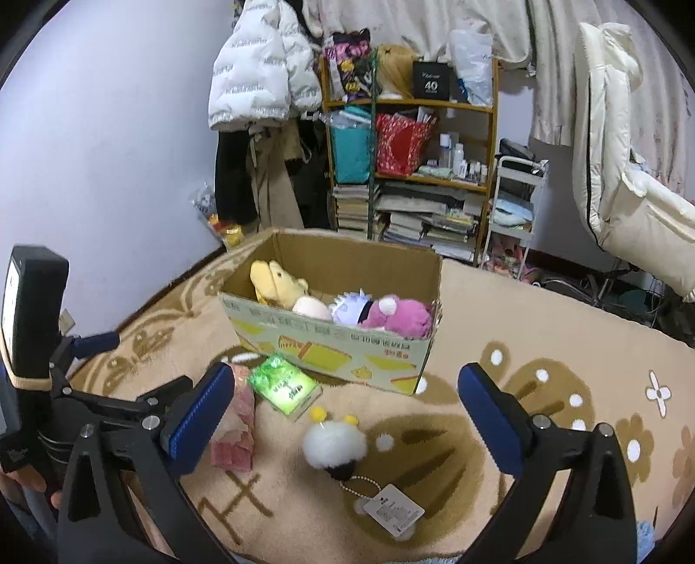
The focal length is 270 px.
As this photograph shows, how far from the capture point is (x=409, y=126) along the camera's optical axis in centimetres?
87.7

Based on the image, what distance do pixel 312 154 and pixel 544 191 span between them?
115.8 centimetres

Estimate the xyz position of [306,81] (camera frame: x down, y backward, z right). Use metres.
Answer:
(-0.795, -0.799, -0.154)

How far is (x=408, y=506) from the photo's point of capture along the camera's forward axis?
0.645ft

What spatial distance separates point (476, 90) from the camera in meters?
0.697

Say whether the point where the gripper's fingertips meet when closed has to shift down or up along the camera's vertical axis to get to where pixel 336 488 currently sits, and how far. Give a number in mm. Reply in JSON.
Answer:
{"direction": "down", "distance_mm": 169}

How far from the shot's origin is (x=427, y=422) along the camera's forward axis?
271 mm

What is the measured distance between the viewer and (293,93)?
2.660 ft

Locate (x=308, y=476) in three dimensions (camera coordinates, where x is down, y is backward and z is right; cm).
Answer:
(19.9, -23.1, -4.0)

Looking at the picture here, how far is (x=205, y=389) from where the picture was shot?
0.082 metres

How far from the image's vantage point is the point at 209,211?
1114 millimetres

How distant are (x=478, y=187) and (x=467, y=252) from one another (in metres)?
0.303

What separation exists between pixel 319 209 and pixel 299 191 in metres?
0.133

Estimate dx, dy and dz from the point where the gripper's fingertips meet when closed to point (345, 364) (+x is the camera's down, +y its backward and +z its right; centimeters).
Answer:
(5.0, -16.5, -0.3)

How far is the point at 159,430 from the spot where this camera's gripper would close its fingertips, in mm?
92

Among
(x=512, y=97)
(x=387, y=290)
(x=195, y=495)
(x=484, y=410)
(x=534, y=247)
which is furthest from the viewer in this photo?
(x=534, y=247)

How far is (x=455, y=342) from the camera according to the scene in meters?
0.359

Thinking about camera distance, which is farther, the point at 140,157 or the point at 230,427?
the point at 140,157

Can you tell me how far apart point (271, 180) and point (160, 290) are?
781 mm

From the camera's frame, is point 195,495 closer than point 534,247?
Yes

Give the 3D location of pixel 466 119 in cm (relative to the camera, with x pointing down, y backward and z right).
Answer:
(-77.6, -97.1, 55.2)

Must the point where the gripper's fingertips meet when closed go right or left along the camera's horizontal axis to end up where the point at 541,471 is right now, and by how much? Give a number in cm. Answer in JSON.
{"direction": "right", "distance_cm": 5.0}

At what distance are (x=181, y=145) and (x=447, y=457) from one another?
1438mm

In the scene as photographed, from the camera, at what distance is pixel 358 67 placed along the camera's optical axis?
80.4cm

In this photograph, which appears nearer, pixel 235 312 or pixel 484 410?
pixel 484 410

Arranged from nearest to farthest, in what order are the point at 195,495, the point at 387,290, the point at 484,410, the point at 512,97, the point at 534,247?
the point at 484,410, the point at 195,495, the point at 387,290, the point at 512,97, the point at 534,247

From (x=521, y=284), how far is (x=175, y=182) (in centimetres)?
137.9
